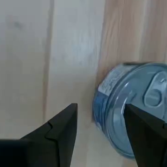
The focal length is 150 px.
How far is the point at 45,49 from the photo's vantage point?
0.413 feet

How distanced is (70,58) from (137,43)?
6.9cm

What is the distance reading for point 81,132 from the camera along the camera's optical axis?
0.147m

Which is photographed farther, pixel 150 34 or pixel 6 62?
pixel 150 34

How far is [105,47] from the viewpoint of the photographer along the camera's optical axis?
141mm

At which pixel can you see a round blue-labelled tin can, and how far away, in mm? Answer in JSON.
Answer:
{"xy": [133, 92], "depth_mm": 120}

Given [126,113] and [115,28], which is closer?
[126,113]

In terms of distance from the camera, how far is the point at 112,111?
0.379 ft

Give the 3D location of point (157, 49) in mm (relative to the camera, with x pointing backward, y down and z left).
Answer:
(-159, -36, -79)

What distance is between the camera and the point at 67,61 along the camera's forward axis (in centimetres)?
13.2

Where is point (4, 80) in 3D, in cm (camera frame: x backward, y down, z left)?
(-12.0, -0.2, 6.2)

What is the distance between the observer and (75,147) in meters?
0.148

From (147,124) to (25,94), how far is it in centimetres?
9.6

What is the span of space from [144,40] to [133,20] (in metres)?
0.023

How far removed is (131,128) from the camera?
9.2cm

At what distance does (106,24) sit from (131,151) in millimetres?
113

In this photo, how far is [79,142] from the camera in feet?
0.487

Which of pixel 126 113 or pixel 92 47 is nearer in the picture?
pixel 126 113
